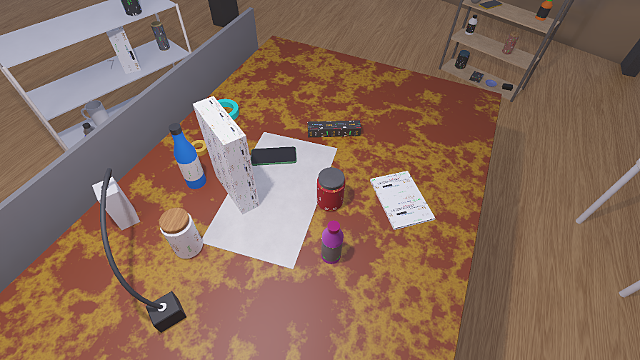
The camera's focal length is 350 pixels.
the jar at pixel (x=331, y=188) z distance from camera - 952 millimetres
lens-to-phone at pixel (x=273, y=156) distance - 1163 millimetres
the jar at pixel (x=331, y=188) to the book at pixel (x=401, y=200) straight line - 245 millimetres
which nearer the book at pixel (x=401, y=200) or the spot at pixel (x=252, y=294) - The spot at pixel (x=252, y=294)
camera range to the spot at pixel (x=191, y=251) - 908 millimetres
